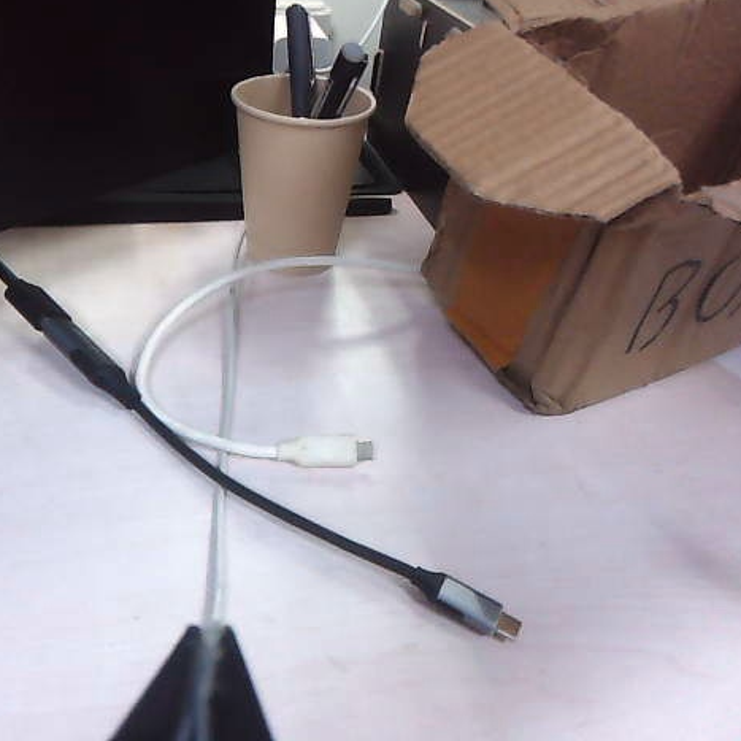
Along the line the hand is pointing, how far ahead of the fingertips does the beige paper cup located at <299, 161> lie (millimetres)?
~299 millimetres
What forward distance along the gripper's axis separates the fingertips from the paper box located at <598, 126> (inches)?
~7.3 inches
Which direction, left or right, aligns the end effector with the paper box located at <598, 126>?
right
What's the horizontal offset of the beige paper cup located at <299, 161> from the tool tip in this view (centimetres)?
right 1.4 centimetres
